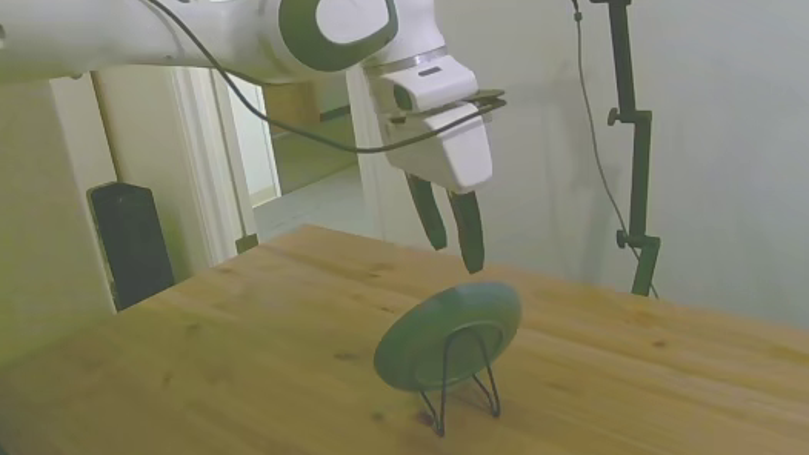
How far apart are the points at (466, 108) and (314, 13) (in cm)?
15.5
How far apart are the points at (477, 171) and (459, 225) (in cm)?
7.6
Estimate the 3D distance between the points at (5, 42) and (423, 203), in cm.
42.5
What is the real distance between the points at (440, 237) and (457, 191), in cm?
13.2
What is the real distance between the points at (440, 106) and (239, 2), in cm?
22.3
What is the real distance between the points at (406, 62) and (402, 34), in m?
0.03
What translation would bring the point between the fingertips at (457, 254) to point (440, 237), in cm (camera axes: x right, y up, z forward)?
-1.5, 1.3, 3.6
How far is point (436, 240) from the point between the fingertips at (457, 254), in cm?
4.1
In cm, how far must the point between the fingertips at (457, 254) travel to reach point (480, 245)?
5.6
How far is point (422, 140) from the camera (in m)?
0.59
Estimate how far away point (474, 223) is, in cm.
59.1
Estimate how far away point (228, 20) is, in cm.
57.9
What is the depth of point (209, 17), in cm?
56.8
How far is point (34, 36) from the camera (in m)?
0.38
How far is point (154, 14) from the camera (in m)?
0.53
